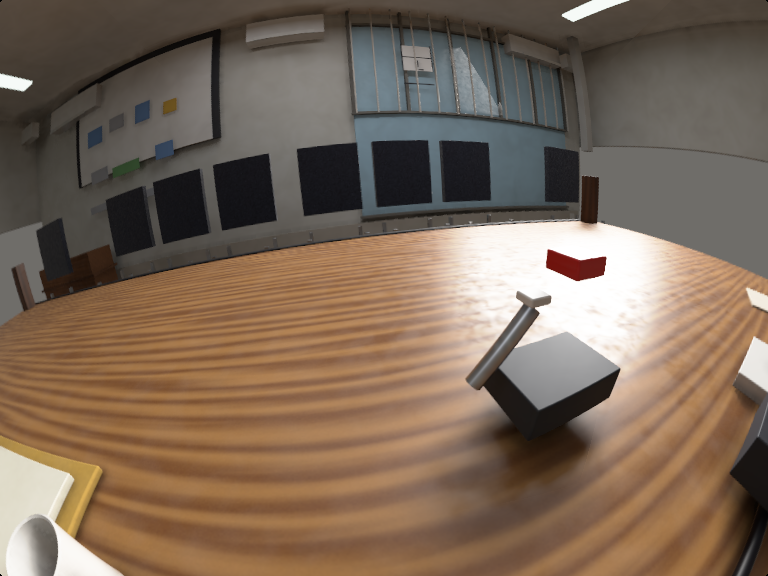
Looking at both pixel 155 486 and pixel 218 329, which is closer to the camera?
pixel 155 486

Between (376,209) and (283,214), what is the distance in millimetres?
1037

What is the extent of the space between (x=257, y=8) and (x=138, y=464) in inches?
144.52

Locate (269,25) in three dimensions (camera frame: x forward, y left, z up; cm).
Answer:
(199.8, 122.5, 280.7)

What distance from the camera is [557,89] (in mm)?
3017

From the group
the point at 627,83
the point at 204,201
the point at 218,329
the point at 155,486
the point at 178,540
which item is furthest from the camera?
the point at 627,83

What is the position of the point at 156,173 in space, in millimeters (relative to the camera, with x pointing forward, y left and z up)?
(2421, 2632, 1325)

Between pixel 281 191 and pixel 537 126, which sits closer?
pixel 281 191

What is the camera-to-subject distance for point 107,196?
229.1 centimetres

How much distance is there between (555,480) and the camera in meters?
0.179

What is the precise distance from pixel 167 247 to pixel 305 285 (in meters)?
3.168

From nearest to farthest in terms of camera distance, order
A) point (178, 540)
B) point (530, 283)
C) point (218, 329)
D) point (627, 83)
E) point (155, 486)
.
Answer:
point (178, 540), point (155, 486), point (218, 329), point (530, 283), point (627, 83)

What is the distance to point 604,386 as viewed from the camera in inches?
8.40

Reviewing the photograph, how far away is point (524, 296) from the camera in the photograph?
0.668 ft

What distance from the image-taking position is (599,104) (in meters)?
2.760

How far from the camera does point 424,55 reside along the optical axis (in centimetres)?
252.2

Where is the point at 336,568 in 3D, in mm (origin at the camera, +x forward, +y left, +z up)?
(133, 34, -198)

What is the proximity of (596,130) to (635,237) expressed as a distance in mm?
3444

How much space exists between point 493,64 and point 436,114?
1.198 metres

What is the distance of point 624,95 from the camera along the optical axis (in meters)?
2.283

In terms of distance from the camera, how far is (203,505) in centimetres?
17.0

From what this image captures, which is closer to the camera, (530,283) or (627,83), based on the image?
(530,283)

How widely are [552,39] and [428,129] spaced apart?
2.559 m
